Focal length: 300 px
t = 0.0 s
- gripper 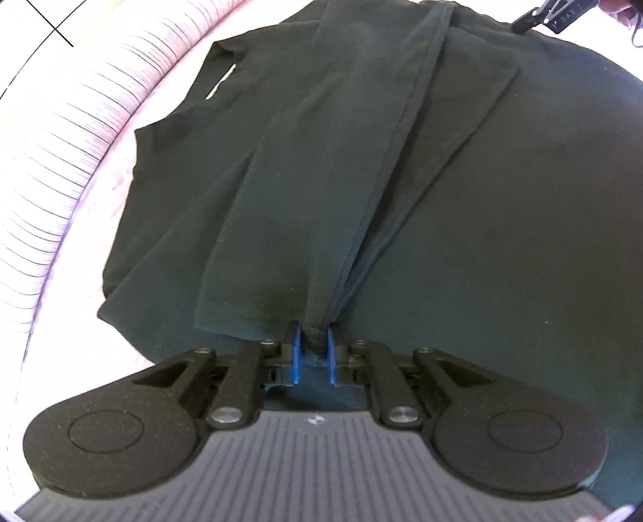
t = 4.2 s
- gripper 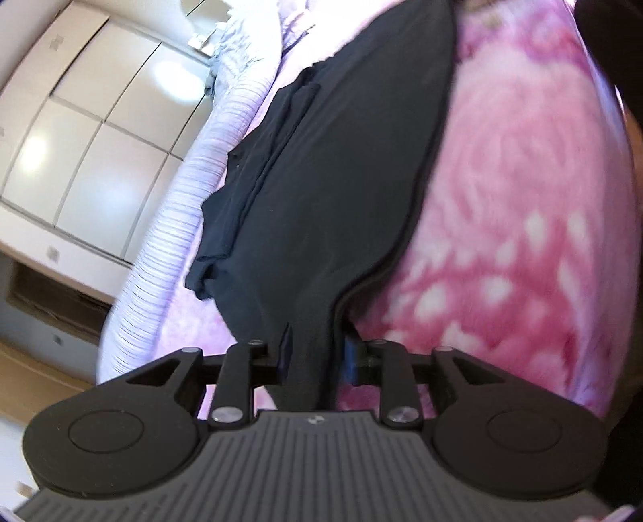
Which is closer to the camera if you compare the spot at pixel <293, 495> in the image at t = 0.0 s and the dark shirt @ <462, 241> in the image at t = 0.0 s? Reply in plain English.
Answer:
The closer one is the spot at pixel <293, 495> in the image at t = 0.0 s.
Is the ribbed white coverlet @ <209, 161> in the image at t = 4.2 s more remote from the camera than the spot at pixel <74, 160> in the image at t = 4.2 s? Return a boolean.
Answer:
False
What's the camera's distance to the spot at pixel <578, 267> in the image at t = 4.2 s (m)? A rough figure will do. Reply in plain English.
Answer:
It's about 0.08 metres away.
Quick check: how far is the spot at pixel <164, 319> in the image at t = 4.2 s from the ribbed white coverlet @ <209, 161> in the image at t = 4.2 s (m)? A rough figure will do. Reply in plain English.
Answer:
It's about 0.46 metres.
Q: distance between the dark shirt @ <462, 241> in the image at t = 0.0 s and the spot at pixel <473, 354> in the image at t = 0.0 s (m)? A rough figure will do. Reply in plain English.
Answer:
Around 0.06 metres.
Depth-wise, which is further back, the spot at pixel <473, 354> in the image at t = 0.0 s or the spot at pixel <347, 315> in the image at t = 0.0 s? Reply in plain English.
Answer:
The spot at pixel <347, 315> in the image at t = 0.0 s is further away.
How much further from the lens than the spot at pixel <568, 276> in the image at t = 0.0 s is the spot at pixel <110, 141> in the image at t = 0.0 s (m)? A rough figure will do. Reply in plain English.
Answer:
0.18 metres more distance.
